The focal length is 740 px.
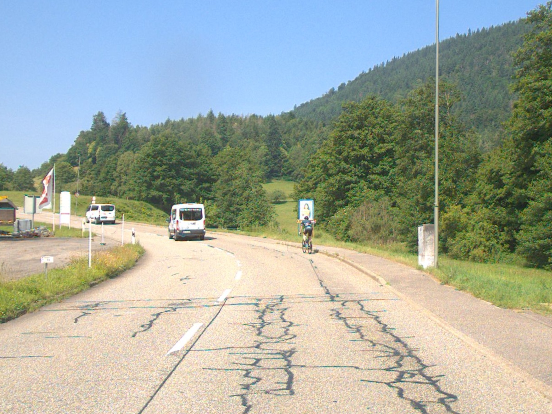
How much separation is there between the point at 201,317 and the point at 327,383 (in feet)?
19.1

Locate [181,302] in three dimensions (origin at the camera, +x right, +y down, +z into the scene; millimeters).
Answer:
(-1917, 1858, 15150)

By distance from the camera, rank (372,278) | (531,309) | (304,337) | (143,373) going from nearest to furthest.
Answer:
1. (143,373)
2. (304,337)
3. (531,309)
4. (372,278)

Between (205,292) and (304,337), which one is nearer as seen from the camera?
(304,337)

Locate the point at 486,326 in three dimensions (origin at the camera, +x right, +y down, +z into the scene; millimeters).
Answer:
(2939, 1594, 10180)

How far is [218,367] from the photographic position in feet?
25.8

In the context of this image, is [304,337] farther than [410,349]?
Yes

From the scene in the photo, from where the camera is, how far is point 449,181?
230ft

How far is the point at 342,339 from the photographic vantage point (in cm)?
962

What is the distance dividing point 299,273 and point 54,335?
11139 millimetres

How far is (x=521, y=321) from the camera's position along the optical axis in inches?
425

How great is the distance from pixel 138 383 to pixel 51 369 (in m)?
1.51

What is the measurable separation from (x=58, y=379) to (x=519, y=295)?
9001 mm

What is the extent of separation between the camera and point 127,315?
1330 centimetres

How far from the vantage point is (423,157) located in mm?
75581

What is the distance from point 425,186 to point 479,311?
62155 millimetres

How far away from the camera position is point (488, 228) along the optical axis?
61789 millimetres

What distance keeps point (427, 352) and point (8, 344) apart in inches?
226

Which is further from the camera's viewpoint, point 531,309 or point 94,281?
point 94,281

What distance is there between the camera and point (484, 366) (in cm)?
763

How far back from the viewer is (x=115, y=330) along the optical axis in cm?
1123

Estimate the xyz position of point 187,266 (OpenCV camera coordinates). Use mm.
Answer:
(-3193, 2041, 26972)

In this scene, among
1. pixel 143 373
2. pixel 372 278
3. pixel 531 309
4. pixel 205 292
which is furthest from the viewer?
pixel 372 278
